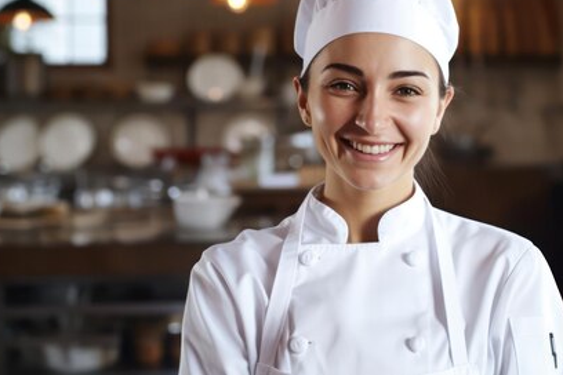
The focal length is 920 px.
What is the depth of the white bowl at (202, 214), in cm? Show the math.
Edges: (172, 200), (240, 204)
Physical span ≈ 24.3 cm
Apparent span = sqrt((240 - 172)^2 + (204 - 200)^2) = 68 px
Distance from the camera = focal length * physical span / apparent span = 920 * 24.3 / 68 = 328.8 cm
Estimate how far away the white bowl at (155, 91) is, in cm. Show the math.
Edges: (136, 92), (175, 92)
Physical span ≈ 31.0 cm
Apparent span = 175 - 136 = 39 px
Distance from the camera = focal length * physical span / apparent span = 920 * 31.0 / 39 = 731.3 cm
